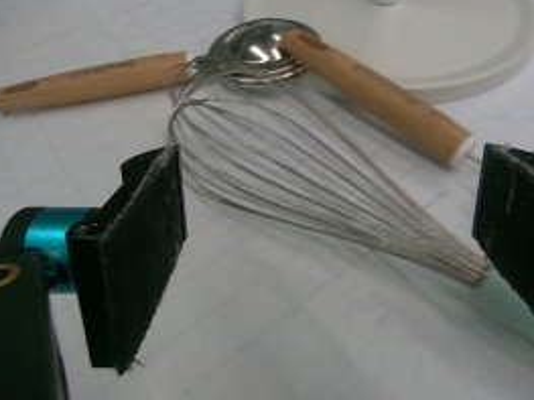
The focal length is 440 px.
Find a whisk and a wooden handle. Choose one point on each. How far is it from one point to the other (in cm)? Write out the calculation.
Whisk: pixel (273, 161), depth ≈ 23.2 cm
Wooden handle: pixel (151, 72), depth ≈ 26.8 cm
Difference in the image plane ≈ 9.2 cm
Depth difference = 26.8 − 23.2 = 3.6 cm
Total distance = √(difference in the image plane² + depth difference²) = √(9.2² + 3.6²) = 9.9 cm
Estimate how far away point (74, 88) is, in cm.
26.3
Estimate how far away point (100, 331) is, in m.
0.07
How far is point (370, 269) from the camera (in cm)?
18.7
